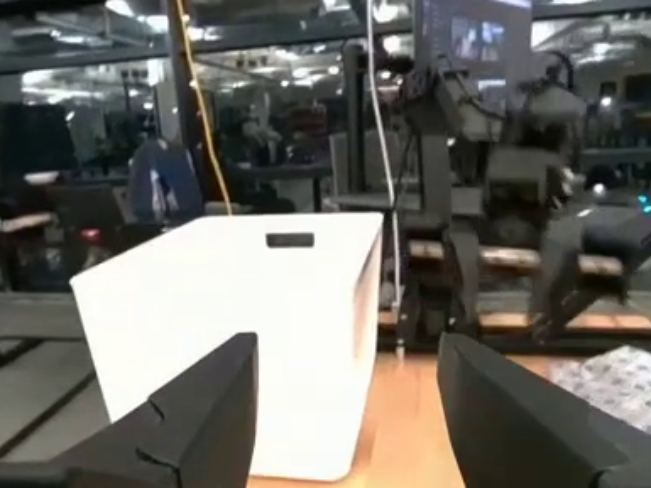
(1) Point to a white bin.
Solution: 298,325
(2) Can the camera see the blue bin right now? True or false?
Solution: false
